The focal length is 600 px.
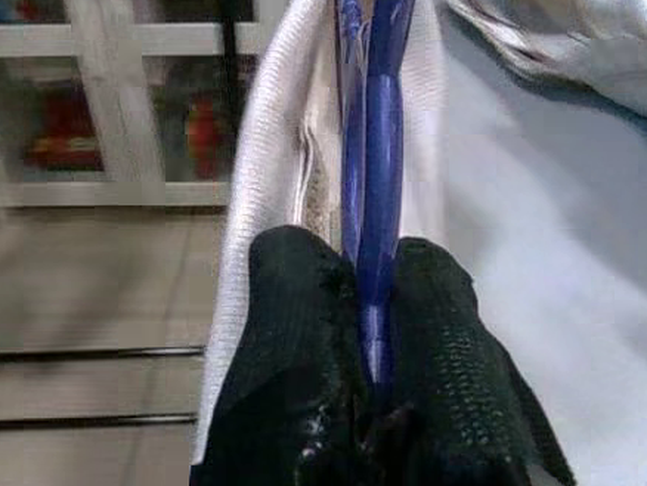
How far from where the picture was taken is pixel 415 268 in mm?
83

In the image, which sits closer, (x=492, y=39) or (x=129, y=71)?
(x=492, y=39)

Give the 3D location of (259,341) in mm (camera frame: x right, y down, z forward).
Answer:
(-7, 11, 68)

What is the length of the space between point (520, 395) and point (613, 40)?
35.3 centimetres

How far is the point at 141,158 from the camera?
4.156ft

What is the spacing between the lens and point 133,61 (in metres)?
1.122

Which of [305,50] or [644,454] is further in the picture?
[644,454]

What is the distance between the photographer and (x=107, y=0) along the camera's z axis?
105.1 centimetres

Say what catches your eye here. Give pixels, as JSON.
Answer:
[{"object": "blue hanger", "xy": [384, 132]}]

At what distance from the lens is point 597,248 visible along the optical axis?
273 mm

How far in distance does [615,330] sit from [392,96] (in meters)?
0.192

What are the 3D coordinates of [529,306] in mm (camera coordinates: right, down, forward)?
(83, 25, 246)

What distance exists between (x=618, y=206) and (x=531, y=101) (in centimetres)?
11.3

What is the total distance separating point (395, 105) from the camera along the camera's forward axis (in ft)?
0.279

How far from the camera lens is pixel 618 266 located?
0.265 meters

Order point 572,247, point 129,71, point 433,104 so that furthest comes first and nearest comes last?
1. point 129,71
2. point 572,247
3. point 433,104

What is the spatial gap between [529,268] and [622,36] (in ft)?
0.583

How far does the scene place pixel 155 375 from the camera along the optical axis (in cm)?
107.1
